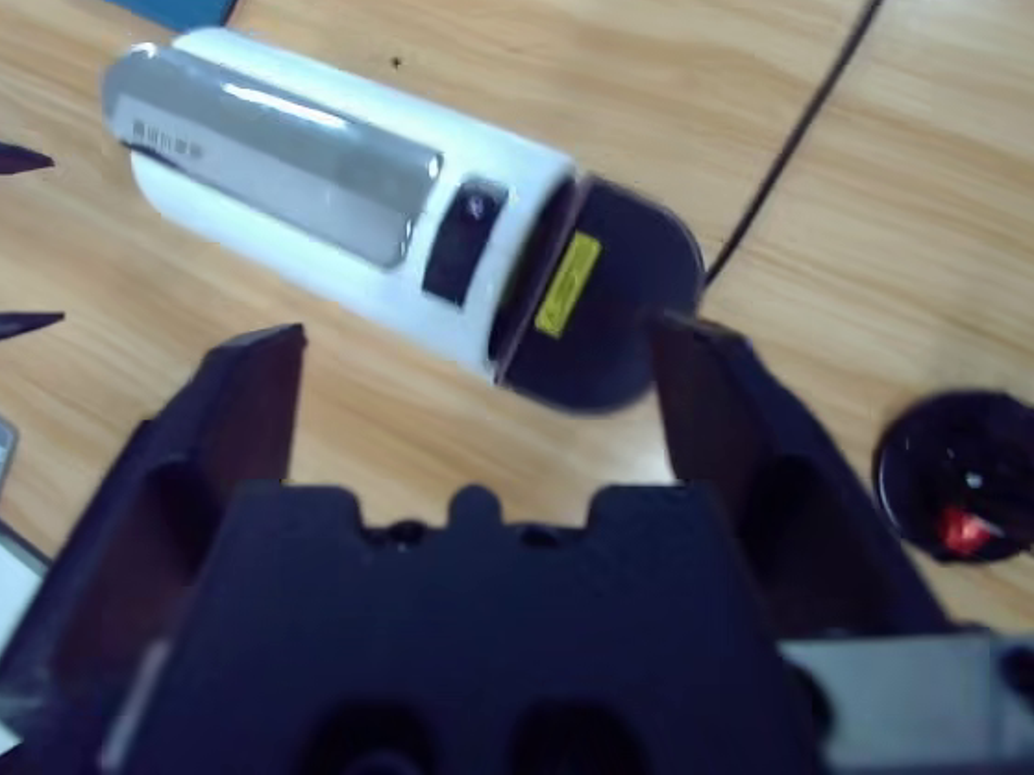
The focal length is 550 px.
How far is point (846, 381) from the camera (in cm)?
36.9
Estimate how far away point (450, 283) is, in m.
0.210
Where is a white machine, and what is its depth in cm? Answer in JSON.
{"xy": [417, 215], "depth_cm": 21.1}
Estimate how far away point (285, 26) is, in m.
0.479
